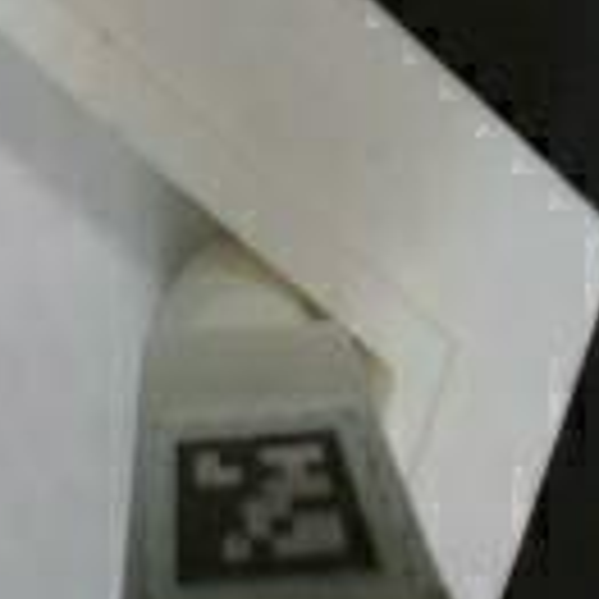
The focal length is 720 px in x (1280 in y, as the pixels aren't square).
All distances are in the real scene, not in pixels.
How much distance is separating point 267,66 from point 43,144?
0.047 m

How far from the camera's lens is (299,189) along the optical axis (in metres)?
0.112

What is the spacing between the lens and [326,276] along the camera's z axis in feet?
0.375

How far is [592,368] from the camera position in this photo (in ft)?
0.503

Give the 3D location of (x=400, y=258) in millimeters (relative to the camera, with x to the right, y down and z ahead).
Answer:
(16, -4, 116)

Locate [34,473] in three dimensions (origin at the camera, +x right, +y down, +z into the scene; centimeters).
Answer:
(-5.2, 1.9, 13.8)

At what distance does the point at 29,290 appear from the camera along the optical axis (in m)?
0.133

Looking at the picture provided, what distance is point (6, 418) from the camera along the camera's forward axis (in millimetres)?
136

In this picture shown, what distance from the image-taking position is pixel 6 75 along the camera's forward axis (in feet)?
0.417

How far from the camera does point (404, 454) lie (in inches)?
4.75

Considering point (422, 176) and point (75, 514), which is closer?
point (422, 176)

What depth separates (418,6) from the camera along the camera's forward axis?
13.8 centimetres

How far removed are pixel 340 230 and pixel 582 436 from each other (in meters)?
0.069

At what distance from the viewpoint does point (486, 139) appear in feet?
0.380

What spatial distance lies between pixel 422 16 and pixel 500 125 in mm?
28

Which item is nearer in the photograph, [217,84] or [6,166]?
[217,84]

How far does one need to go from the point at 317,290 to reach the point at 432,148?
0.070 feet

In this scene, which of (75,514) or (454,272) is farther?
(75,514)

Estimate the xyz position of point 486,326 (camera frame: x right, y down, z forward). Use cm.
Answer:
(3.0, 0.3, 12.0)

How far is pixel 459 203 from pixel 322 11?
0.028 metres
